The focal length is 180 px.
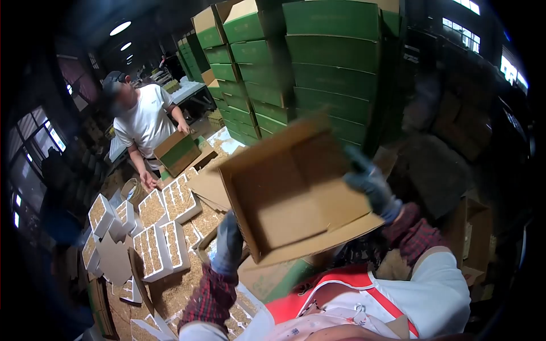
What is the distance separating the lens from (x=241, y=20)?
403 millimetres

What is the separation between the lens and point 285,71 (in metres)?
0.49

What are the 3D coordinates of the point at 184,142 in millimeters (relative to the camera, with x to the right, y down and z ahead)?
(-594, -153, 1039)

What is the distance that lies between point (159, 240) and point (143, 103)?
926 millimetres

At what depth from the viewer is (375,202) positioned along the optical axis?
28.5cm

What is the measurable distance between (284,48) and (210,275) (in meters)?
0.60

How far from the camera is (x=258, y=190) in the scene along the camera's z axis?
35.9cm

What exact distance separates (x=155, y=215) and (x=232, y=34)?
95.7 centimetres

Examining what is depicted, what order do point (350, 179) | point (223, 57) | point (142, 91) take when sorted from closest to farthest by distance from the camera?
point (350, 179) < point (223, 57) < point (142, 91)

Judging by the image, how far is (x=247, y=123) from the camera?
0.88 meters

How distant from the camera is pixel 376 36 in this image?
0.865ft

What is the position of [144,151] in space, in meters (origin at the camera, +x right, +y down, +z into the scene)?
(-0.990, -0.107, 1.066)

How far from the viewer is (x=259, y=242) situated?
34.3 centimetres

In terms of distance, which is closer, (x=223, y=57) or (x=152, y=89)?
(x=223, y=57)

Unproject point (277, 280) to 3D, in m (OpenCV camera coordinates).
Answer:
(0.015, 0.465, 0.594)

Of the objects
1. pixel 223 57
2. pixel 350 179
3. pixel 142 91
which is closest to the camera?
pixel 350 179

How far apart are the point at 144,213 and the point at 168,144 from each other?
1.620 ft

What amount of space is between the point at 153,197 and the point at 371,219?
1083 millimetres

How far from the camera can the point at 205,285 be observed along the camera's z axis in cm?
28.5

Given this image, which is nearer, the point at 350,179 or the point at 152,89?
the point at 350,179

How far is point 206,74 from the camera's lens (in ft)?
2.83

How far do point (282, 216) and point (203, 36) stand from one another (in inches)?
29.52
